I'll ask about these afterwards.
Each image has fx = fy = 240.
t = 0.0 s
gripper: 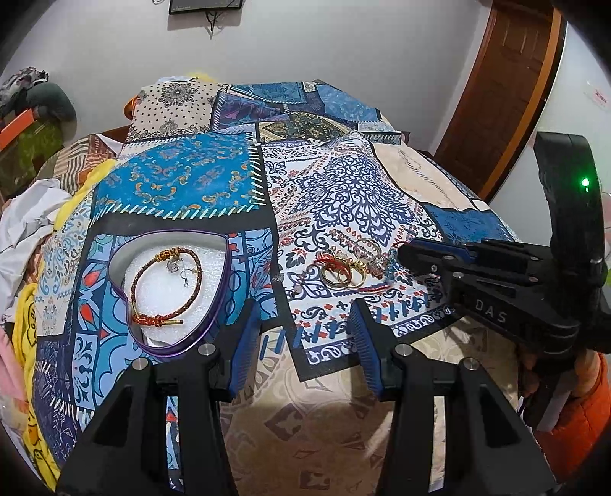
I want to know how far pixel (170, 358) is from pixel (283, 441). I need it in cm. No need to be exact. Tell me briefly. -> Around 8 centimetres.
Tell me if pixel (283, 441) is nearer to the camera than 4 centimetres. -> No.
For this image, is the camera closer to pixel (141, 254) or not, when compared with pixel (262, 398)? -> No.
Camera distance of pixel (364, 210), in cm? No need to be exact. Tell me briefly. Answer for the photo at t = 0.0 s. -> 20 centimetres from the camera.
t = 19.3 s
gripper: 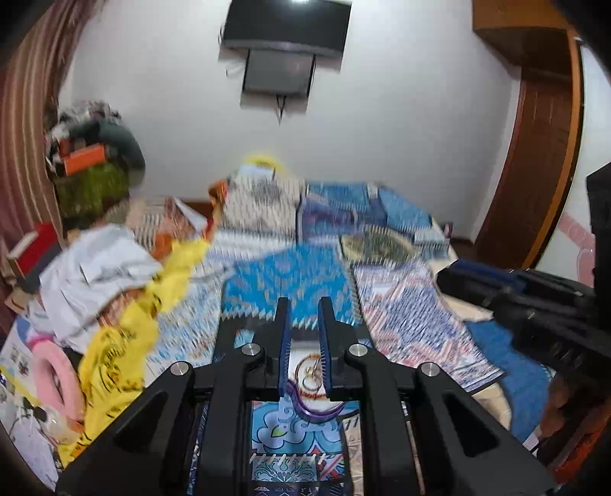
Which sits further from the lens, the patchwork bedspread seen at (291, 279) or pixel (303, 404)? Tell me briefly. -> The patchwork bedspread seen at (291, 279).
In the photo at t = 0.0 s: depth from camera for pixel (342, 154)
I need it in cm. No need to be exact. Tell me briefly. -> Close to 28 centimetres.
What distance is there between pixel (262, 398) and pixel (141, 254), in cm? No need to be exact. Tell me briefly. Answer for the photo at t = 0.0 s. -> Around 14 centimetres, point to point.
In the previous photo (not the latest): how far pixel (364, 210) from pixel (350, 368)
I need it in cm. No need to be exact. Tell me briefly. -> I get 14 centimetres.
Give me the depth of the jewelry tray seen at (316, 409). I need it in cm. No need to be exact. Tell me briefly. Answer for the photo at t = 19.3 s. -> 20 centimetres or so.
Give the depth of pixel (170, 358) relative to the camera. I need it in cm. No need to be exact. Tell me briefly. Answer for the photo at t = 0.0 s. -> Around 11 centimetres.
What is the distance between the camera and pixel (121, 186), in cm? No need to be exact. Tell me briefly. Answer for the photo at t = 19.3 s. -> It's roughly 120 centimetres from the lens.
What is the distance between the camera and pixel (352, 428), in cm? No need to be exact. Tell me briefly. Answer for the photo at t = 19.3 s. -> The camera is 20 centimetres from pixel (352, 428).
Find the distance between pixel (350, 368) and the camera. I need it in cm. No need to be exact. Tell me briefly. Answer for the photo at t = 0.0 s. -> Around 10 centimetres.
